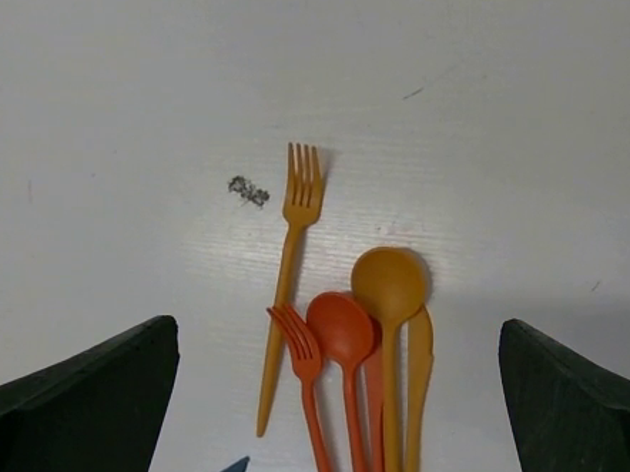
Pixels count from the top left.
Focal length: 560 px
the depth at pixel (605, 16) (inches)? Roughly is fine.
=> Approx. 11 in
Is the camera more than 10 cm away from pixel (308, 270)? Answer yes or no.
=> Yes
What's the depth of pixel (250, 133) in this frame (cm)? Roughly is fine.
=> Approx. 35 cm
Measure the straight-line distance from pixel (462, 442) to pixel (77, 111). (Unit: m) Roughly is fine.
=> Approx. 0.33 m
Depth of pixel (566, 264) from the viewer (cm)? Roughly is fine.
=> Approx. 28 cm
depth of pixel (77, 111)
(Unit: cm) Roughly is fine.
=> Approx. 40 cm
